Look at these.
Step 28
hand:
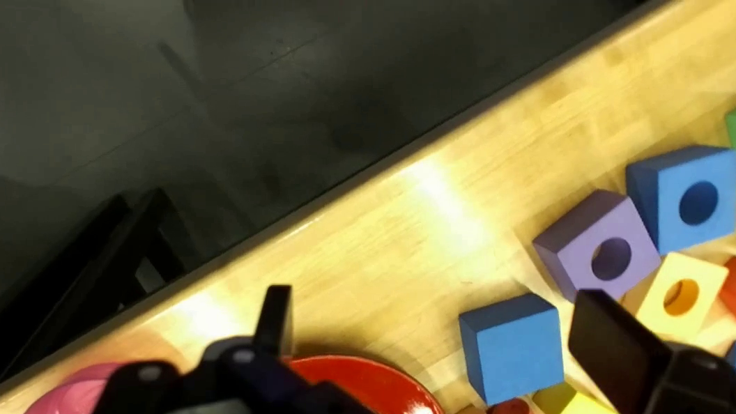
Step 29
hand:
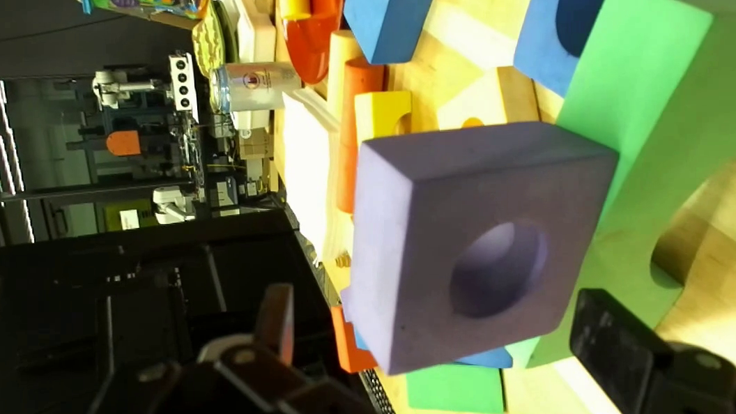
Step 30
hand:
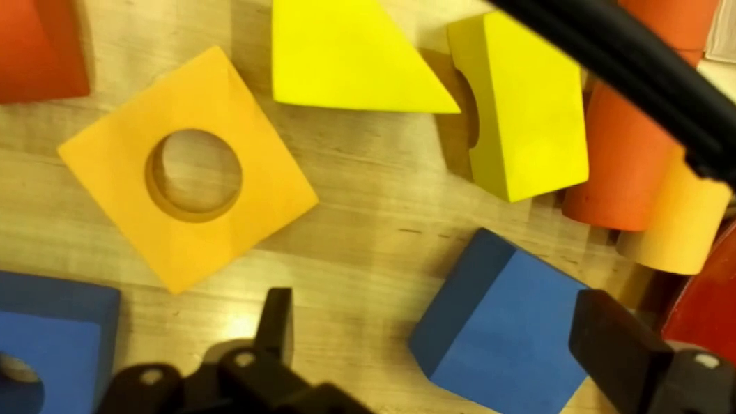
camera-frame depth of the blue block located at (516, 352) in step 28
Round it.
Looks like 17 inches.
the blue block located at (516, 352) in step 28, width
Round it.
Maybe 3 inches.
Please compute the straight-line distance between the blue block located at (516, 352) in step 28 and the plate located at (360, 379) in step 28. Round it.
Estimated: 5 inches.
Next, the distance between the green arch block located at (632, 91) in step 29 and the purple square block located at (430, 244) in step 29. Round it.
Straight line: 3 inches.
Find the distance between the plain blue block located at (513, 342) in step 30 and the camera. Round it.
It's roughly 10 inches from the lens.
